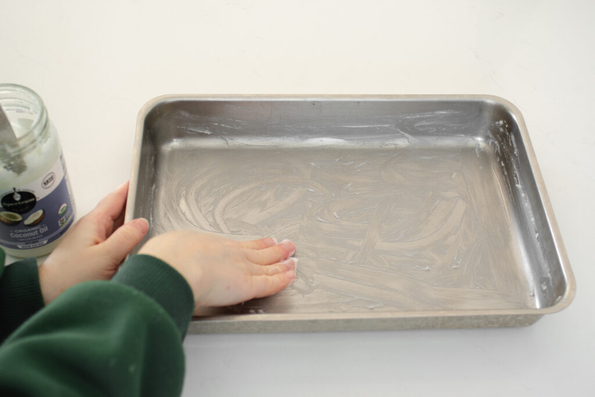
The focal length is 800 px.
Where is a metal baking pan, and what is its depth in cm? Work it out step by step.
Location: (362, 206)
Edges: (133, 159), (562, 249)
Size in the image = √((562 − 133)² + (249 − 159)²) = 438 px
Actual size ≈ 33.0 cm
Depth = focal length × actual size / size in the image = 800 × 33.0 / 438 = 60.3 cm
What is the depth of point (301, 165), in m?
0.62
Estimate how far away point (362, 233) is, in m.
0.59
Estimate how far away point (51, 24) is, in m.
0.68
